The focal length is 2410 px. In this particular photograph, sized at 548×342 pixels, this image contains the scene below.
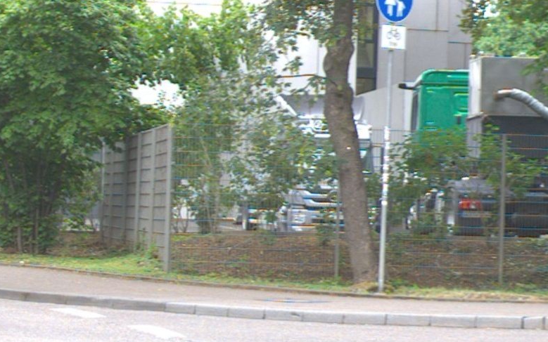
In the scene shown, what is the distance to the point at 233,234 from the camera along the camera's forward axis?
122 ft

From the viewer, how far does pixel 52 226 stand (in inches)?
1653

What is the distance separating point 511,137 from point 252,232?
14.3 feet

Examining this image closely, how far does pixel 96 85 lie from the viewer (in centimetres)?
3977

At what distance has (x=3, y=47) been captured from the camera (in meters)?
41.3

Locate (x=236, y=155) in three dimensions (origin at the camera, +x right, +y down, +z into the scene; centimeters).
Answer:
(-59, -24, 3799)

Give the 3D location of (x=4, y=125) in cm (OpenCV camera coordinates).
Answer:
(-449, -75, 4041)

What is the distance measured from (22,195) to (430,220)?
29.3 feet

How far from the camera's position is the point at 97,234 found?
143ft

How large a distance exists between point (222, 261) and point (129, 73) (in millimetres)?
5743

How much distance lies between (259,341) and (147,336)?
1.40 metres

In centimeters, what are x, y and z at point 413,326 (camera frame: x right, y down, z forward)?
(148, 164, 2551)

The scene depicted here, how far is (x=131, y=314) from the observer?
27.5m

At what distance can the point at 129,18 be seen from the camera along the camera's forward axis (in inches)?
1528

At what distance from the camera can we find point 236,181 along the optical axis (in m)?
37.7

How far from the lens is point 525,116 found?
41.1 meters
